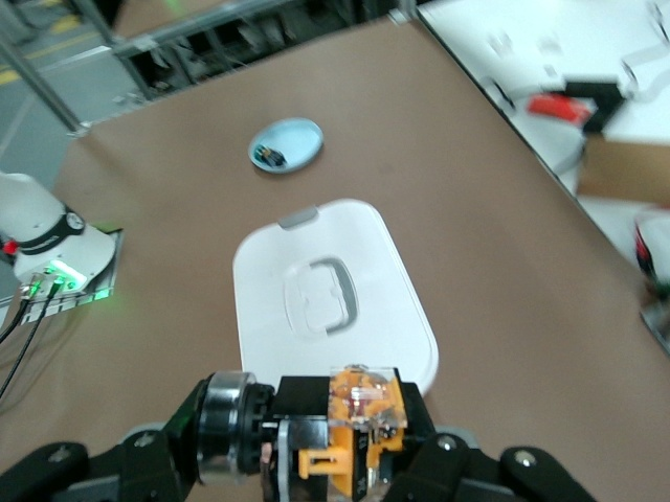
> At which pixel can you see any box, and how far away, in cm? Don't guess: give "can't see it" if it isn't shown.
<326, 302>, 54 cm
